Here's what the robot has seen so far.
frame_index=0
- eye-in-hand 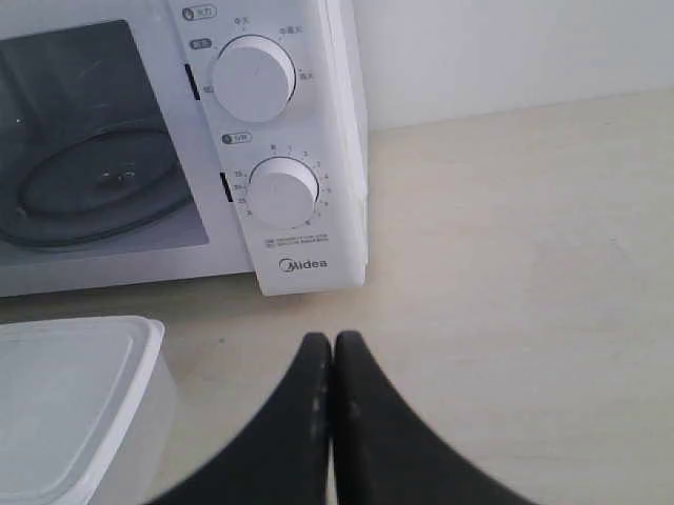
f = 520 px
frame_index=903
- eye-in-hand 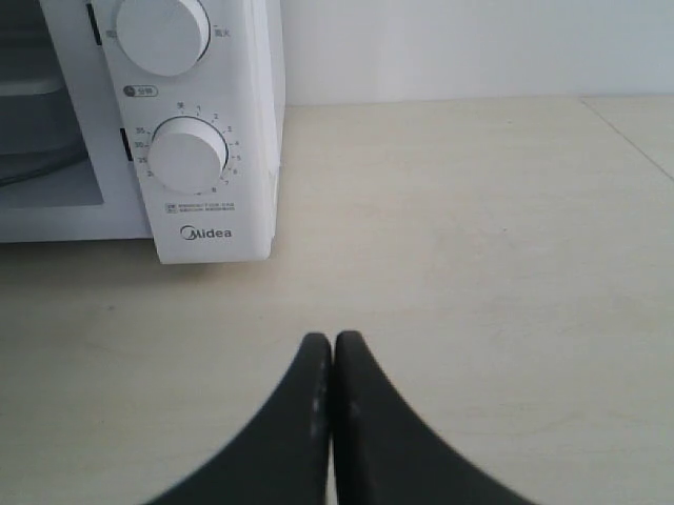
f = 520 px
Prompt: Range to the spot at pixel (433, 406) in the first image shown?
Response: 31.2cm

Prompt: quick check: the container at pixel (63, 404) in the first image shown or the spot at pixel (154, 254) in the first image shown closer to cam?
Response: the container at pixel (63, 404) in the first image shown

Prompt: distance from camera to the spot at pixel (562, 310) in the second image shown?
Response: 35.8cm

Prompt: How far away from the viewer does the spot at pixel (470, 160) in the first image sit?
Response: 56.0cm

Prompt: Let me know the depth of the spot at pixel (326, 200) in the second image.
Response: 48.1cm

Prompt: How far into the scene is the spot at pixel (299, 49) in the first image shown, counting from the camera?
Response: 29.2cm

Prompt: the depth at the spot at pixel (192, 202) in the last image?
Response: 35.0cm

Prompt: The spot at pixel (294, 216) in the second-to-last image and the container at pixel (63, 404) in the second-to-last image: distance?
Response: 17.2cm

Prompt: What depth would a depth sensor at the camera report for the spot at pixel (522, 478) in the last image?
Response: 26.5cm

